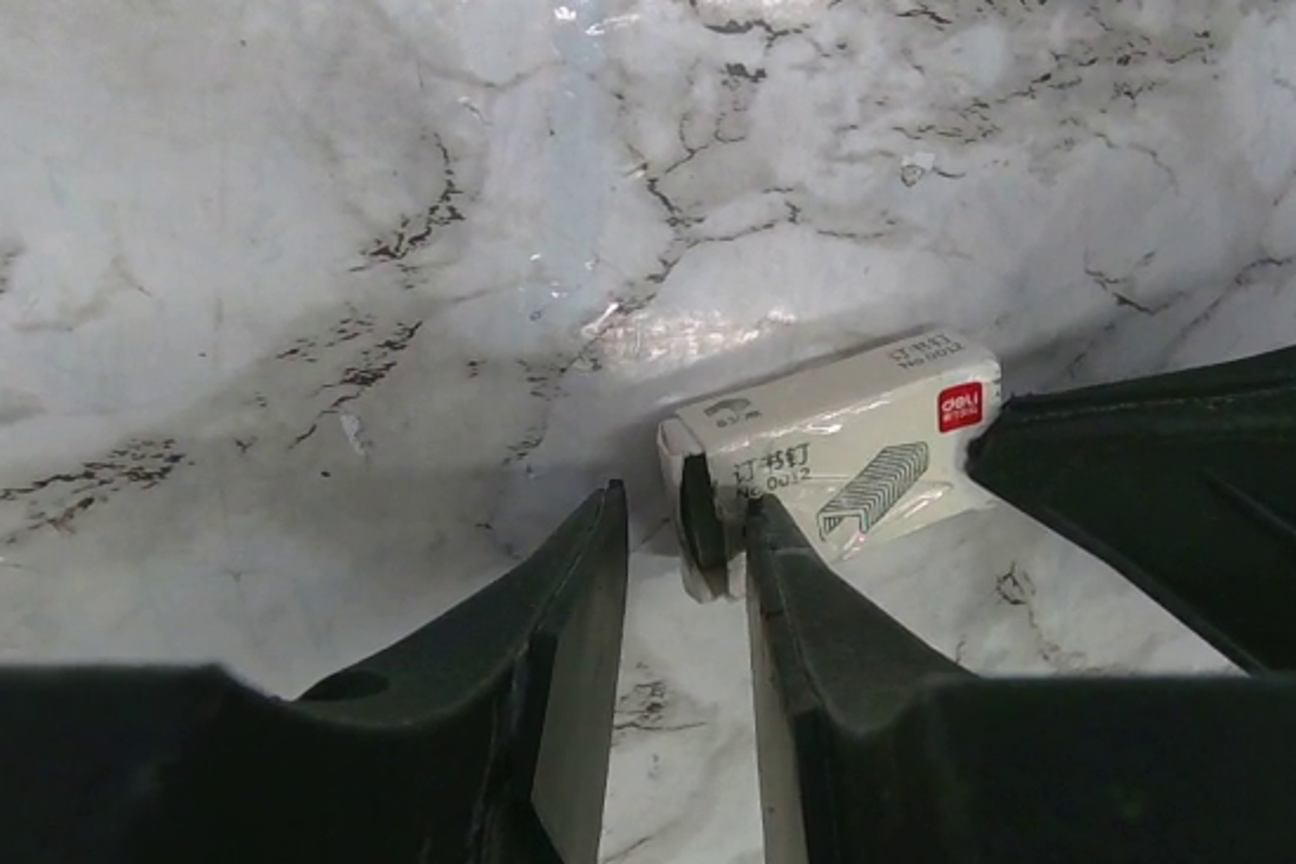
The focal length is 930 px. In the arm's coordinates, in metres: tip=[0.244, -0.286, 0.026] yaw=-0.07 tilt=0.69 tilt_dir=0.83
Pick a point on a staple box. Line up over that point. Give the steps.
Staple box: pixel (848, 452)
Going straight down, the gripper lands at: (684, 512)
Gap right in the image ≈ 0.028 m
Gap up in the image ≈ 0.007 m
Image right, in the arm's axes = (cos(yaw), sin(yaw)) = (cos(-0.07), sin(-0.07)) = (0.998, -0.070)
Image up, in the arm's axes = (-sin(yaw), cos(yaw)) = (0.070, 0.998)
Move = gap right * image right + gap up * image up = 0.028 * (0.998, -0.070) + 0.007 * (0.070, 0.998) = (0.028, 0.005) m
Target = tip + move = (0.244, -0.286) + (0.028, 0.005) = (0.272, -0.281) m
Distance to move = sqrt(0.028^2 + 0.005^2) = 0.028 m
Already lined up (within 0.02 m)? 0.028 >= 0.02, so no
